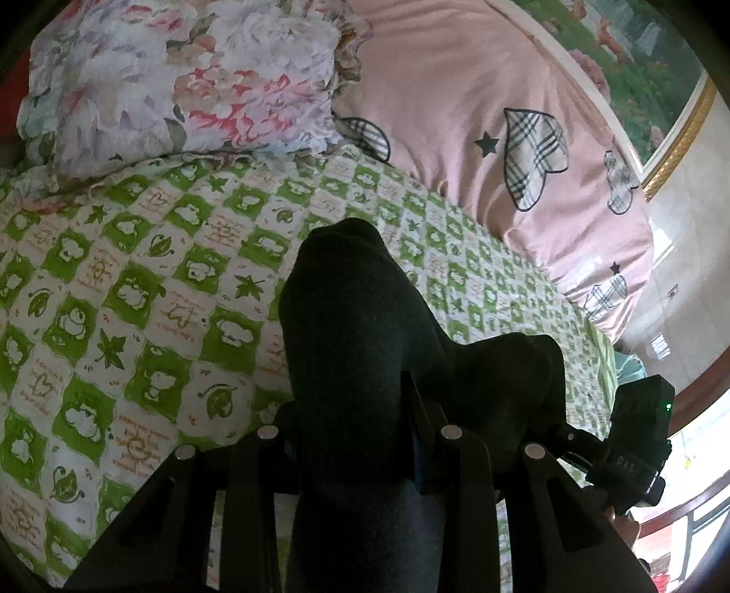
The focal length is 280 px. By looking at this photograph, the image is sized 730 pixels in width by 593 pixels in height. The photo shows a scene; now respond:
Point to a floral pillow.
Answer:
[182, 77]

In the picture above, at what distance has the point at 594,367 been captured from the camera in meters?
0.51

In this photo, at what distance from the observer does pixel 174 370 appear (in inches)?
5.71

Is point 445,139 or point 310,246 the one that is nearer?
point 310,246

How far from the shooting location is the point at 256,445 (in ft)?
0.23

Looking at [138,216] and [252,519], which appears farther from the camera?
[138,216]

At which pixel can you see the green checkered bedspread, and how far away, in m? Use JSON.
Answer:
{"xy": [137, 283], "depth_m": 0.152}

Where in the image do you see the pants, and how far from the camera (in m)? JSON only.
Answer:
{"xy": [346, 328], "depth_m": 0.095}

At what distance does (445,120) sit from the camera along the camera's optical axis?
0.35m

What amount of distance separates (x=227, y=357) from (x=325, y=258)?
110 millimetres

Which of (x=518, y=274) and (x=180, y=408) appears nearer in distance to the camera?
(x=180, y=408)

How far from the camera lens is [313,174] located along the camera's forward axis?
322mm

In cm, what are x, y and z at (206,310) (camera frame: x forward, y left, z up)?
(17.7, 10.6, -0.3)

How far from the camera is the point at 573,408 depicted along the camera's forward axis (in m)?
0.37

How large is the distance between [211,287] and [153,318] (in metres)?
0.05

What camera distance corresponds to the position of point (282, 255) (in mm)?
241

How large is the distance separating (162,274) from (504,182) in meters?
0.50

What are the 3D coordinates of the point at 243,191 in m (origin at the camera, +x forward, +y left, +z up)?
(0.252, 0.117, 0.117)

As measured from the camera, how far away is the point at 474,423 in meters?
0.14

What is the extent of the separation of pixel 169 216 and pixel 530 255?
25.08 inches
